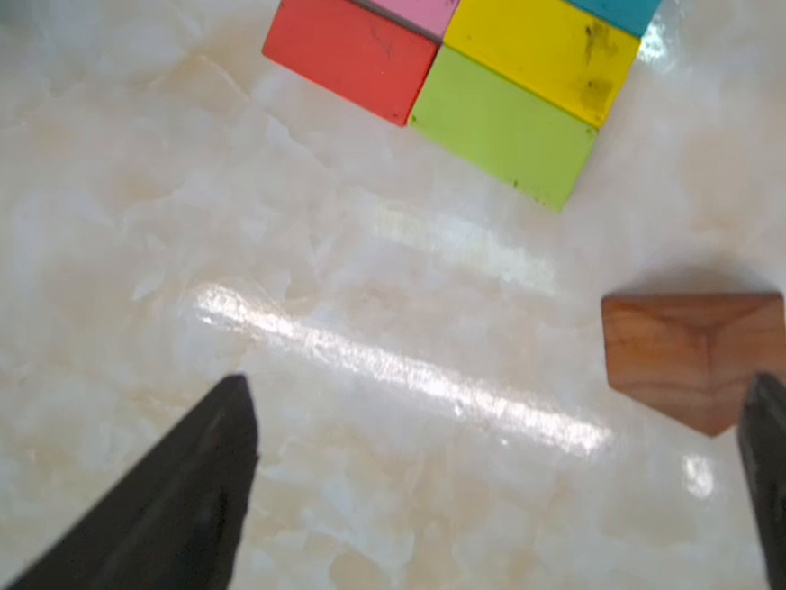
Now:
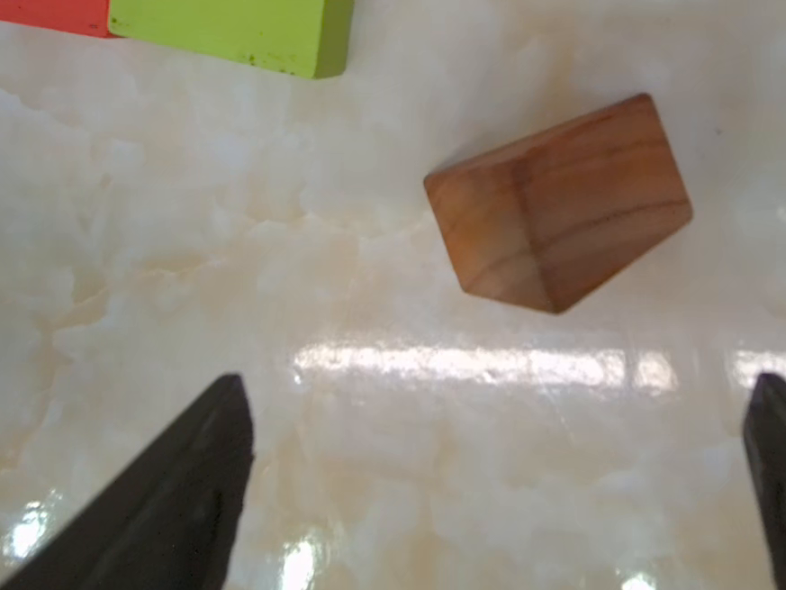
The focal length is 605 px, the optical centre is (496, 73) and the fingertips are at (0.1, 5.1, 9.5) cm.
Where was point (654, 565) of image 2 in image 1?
out of view
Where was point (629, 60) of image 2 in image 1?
[774, 267]
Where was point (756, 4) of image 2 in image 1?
out of view
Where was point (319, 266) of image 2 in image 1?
[501, 333]
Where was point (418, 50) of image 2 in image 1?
[623, 208]
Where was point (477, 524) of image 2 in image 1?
[569, 554]
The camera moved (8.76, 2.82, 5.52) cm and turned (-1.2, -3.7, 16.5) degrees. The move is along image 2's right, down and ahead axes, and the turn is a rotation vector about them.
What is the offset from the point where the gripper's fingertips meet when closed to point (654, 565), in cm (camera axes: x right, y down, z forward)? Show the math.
Same point in image 1: out of view, so can't triangulate
Estimated depth ≈ 14.9 cm
Right of the camera ≈ 3.9 cm
Down from the camera ≈ 11.3 cm
From the fingertips = (right, down, depth) − fingertips = (3.9, 11.3, 14.9) − (0.1, 5.1, 9.5) = (3.8, 6.2, 5.4) cm
Between the fingers? no
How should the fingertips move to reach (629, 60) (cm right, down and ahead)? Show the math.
Same point in image 1: (774, 267)
Lens distortion: small
Corrected for the turn = (774, 267) rotated by (1.2, 3.7, -16.5) degrees = (865, 165)
Shift in x = 865 − 629 = 236 px
Pixels from centre = 865 − 496 = 369 px
Depth = (focal length × move right − pixels from centre × move ahead) / shift = (605 × 8.76 − 369 × 5.52) / 236 = (5299.8 − 2036.88) / 236 = 3262.92 / 236 = 13.8 cm
Right of the camera = (x − centre x) × depth / focal length = (629 − 496) × 13.8 / 605 = 3.0 cm
Down from the camera = (y − centre y) × depth / focal length = (60 − 73) × 13.8 / 605 = -0.3 cm
From the fingertips = (right, down, depth) − fingertips = (3.0, -0.3, 13.8) − (0.1, 5.1, 9.5) = (2.9, -5.4, 4.3) cm
Between the fingers? no
